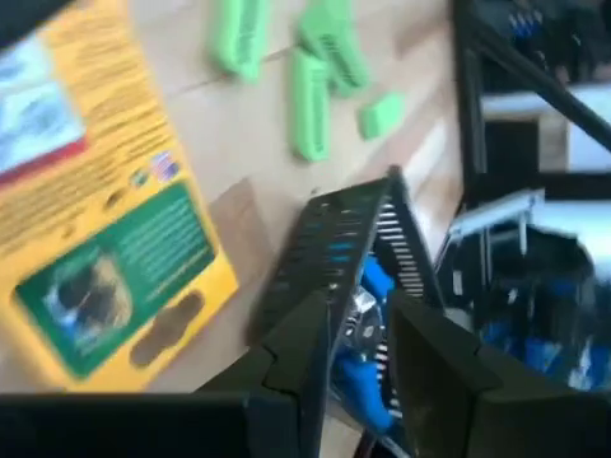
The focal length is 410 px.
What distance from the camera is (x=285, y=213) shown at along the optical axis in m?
0.225

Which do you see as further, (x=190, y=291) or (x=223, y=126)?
(x=223, y=126)

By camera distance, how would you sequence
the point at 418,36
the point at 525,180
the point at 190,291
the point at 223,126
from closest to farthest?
the point at 190,291, the point at 223,126, the point at 418,36, the point at 525,180

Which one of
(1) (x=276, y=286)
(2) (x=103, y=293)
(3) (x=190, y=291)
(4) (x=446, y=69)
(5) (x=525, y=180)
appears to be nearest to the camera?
(2) (x=103, y=293)

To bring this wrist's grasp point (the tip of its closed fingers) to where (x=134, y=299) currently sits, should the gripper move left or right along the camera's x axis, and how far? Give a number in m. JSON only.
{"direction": "left", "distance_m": 0.071}

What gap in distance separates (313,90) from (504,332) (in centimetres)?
65.7

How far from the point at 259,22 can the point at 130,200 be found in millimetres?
103

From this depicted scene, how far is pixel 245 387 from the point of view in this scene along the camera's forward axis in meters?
0.059

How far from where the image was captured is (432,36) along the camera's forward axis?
1.448 ft

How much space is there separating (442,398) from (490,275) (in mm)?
723

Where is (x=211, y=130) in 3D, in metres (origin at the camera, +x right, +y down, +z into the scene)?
(-0.039, -0.042, 0.176)

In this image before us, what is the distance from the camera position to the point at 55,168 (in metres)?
0.115

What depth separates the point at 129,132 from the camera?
0.435 feet

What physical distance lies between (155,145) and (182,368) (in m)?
0.088

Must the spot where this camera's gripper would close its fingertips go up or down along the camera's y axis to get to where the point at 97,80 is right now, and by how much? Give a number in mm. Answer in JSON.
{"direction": "up", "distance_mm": 64}

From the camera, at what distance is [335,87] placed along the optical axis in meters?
0.251

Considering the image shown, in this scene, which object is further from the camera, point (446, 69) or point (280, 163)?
point (446, 69)

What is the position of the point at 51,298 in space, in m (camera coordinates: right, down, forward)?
(-0.070, 0.019, 0.116)

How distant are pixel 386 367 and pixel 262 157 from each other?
146mm

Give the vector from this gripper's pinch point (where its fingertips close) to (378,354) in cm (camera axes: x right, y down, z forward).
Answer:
(2.8, 5.3, 12.9)

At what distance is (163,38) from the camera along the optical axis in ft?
0.505

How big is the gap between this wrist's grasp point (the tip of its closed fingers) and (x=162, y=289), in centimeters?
7.5

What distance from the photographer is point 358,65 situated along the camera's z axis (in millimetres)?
248

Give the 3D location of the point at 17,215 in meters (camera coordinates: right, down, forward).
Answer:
(-0.073, -0.003, 0.107)

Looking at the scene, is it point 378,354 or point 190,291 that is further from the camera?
point 378,354

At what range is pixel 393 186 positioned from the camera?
211mm
